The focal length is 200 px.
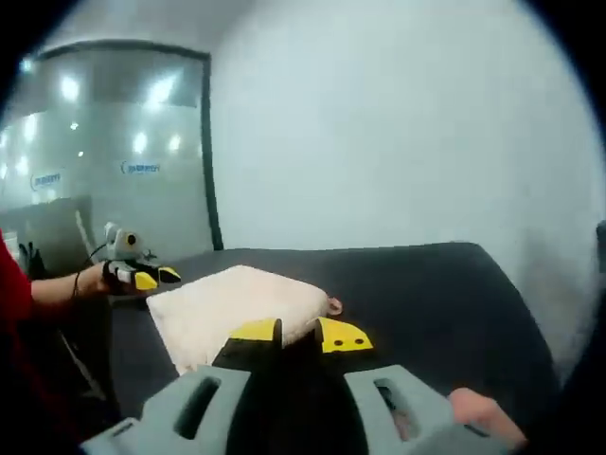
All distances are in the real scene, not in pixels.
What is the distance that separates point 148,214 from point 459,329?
123.7 centimetres

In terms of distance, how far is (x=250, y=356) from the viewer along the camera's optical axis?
0.228 ft

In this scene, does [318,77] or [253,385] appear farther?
[318,77]

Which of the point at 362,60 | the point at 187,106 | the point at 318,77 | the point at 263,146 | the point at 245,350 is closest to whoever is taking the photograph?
the point at 245,350

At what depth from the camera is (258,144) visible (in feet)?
2.858

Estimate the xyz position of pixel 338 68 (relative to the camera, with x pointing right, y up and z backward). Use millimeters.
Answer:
(136, 606, -581)

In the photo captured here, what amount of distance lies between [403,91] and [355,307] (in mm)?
644

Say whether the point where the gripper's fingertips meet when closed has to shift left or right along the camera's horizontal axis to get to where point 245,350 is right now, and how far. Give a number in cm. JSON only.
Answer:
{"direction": "left", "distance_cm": 3.7}

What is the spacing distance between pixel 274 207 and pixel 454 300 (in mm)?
773

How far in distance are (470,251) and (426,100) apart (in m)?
0.463

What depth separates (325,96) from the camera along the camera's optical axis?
0.640 meters

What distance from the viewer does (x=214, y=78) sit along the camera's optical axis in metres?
1.039

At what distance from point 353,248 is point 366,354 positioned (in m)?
0.633

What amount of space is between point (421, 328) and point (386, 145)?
0.553m

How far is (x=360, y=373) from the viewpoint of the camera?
0.194 feet

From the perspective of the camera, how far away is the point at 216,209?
1147 millimetres

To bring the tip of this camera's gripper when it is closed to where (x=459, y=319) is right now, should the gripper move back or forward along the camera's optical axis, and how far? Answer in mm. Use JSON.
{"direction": "forward", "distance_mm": 30}

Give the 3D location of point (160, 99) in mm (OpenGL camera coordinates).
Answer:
(-889, 801, -818)

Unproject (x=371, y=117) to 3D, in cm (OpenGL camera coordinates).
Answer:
(22.8, 36.5, -56.5)

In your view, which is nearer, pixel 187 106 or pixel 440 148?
pixel 440 148

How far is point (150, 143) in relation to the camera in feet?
2.695

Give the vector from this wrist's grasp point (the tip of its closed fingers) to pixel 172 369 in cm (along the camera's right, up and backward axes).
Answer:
(-14.8, -9.4, -0.9)

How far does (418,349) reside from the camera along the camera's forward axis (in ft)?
0.459

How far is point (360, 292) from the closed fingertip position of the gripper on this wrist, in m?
0.208

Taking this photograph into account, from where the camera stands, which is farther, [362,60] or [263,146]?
[263,146]

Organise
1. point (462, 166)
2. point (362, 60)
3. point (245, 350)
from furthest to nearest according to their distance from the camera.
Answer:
1. point (362, 60)
2. point (462, 166)
3. point (245, 350)

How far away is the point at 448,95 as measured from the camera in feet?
1.282
